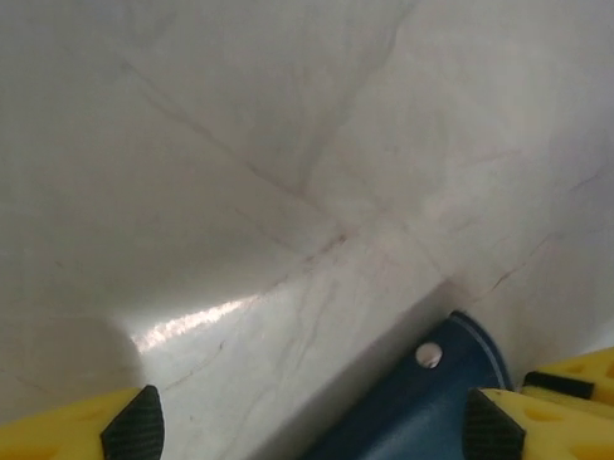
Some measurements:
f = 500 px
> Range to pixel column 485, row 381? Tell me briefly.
Looking through the camera, pixel column 485, row 381 is about 13.5cm away.
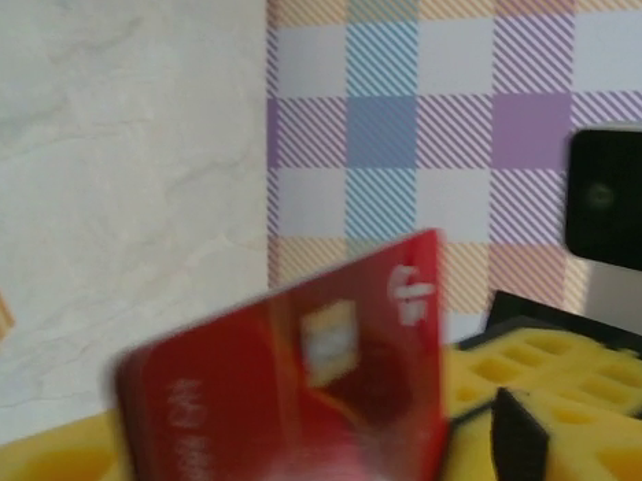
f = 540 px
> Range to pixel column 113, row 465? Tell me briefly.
Looking through the camera, pixel column 113, row 465 is about 7.0cm away.
